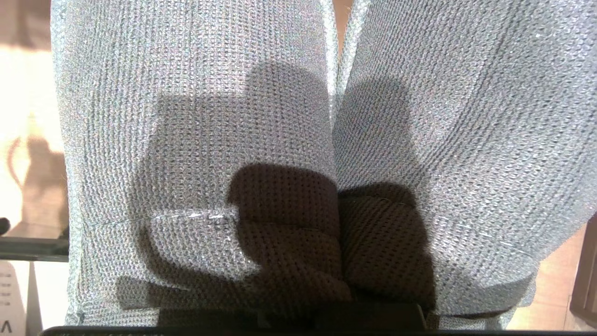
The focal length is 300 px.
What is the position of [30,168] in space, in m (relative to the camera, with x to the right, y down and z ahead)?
(-0.498, -0.001, 0.548)

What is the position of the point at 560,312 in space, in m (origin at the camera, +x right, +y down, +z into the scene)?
(0.497, 0.273, 0.564)

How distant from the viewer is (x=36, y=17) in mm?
540

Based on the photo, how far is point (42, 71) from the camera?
543 millimetres

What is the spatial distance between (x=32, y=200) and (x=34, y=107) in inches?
6.81

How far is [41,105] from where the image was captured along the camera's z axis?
0.545 metres

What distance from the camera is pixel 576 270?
1.842 ft

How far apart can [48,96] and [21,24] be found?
0.444 feet

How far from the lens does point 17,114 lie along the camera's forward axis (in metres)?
0.545

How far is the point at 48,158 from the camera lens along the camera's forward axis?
0.548m

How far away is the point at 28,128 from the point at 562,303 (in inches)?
41.40

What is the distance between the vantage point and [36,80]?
0.543 m

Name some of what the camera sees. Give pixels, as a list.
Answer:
- slippers (196, 116)

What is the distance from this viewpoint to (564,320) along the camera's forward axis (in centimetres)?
56.4
